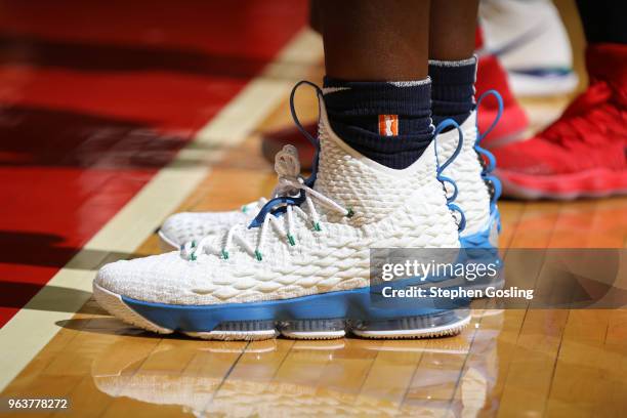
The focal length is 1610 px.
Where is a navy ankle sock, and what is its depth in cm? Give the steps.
Pixel: (381, 118)
Edge pixels: (324, 97), (432, 136)
Size in pixels = √((432 − 324)² + (136 − 97)²) = 115 px
Physical size ≈ 9.1 cm
Depth = focal length × physical size ÷ size in pixels = 1610 × 9.1 ÷ 115 = 127.4 cm
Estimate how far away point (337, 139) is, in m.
1.281
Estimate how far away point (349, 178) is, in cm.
128.0
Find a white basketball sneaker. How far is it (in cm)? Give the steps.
Pixel: (299, 259)
Edge pixels: (106, 308), (453, 216)
Size in pixels = √((453 − 106)² + (308 − 216)²) = 359 px
Physical size ≈ 28.9 cm
Depth = focal length × physical size ÷ size in pixels = 1610 × 28.9 ÷ 359 = 129.6 cm
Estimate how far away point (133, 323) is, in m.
1.320
